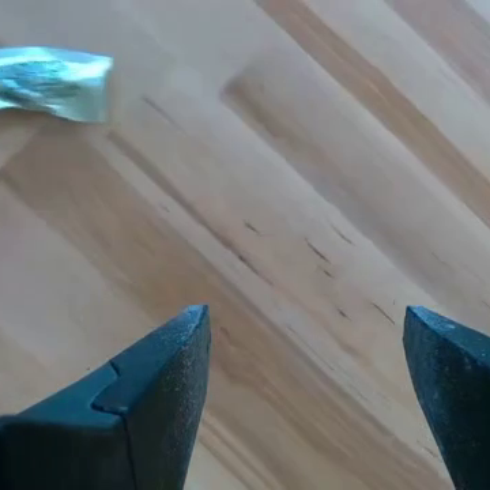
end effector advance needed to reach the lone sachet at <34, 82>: 3.9 in
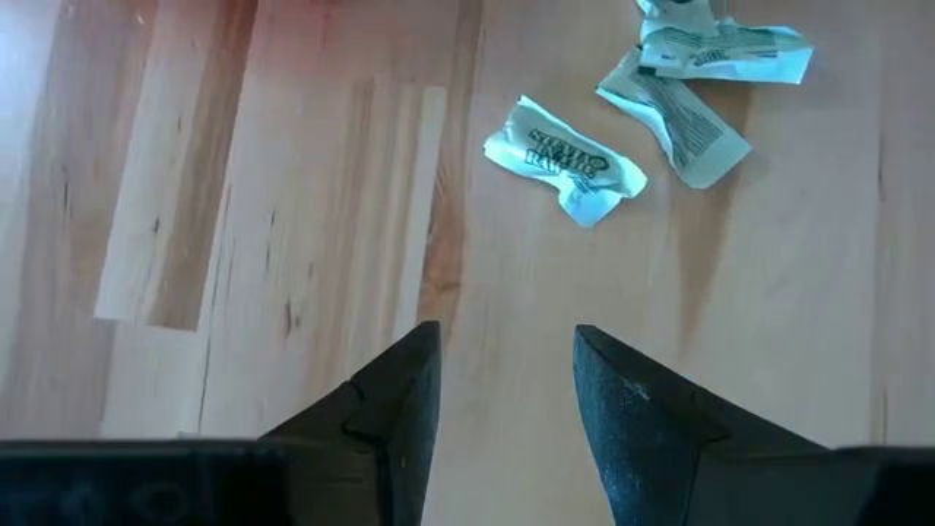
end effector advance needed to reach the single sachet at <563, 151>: 3.5 in
